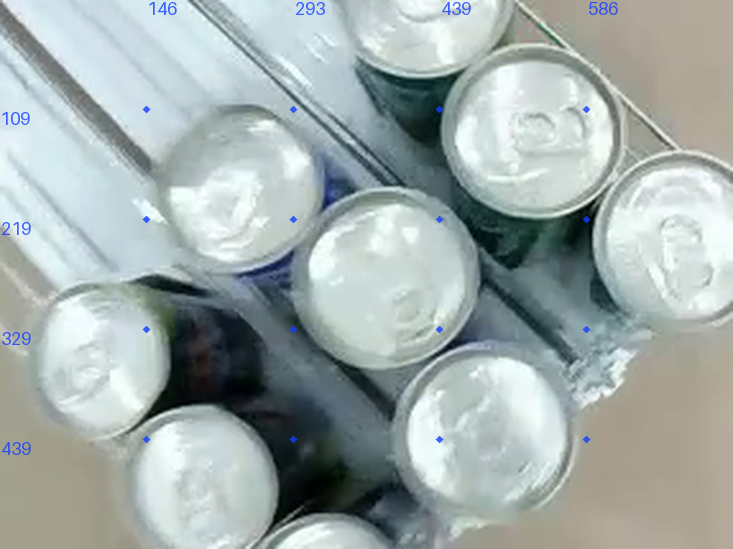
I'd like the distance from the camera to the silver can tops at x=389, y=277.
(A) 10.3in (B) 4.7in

A

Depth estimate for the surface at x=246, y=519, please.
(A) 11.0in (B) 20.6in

A

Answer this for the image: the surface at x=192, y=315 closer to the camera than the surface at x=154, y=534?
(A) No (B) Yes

A

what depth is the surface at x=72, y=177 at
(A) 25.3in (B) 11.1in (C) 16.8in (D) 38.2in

C

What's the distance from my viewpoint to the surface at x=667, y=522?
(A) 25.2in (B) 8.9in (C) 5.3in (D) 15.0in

D

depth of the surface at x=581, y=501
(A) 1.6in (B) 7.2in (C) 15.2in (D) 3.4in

C

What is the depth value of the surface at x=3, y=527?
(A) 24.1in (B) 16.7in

B

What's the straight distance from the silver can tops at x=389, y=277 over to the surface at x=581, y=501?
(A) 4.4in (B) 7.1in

B

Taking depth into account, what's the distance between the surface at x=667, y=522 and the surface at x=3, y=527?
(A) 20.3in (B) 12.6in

B

